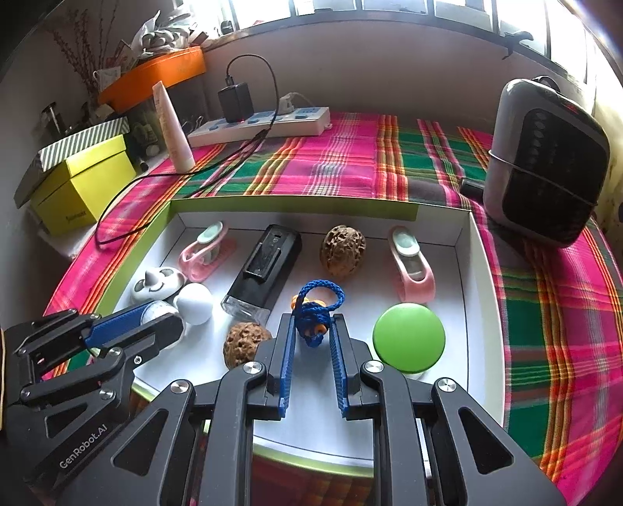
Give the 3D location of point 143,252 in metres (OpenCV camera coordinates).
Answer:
(-0.135, -0.007, 0.161)

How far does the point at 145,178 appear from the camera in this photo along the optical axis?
0.33m

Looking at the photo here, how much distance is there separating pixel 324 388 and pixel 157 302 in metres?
0.11

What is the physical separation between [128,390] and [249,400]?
6.4cm

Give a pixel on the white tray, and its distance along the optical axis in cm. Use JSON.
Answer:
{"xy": [476, 273], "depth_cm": 11.4}

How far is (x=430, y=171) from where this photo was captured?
225mm

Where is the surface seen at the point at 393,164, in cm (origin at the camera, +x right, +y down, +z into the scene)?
(9.2, -10.7, 23.9)

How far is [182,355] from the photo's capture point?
0.426ft

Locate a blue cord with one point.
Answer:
(317, 308)

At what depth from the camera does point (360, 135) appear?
11.66 inches

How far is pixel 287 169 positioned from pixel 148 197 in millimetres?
207

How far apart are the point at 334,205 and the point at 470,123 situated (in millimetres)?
432

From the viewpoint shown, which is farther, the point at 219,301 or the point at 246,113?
the point at 246,113

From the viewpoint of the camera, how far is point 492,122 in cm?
31.6

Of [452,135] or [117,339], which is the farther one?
[452,135]

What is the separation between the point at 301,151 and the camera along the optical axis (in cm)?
27.5

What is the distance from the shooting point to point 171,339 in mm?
119

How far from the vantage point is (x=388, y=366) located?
7.8 centimetres
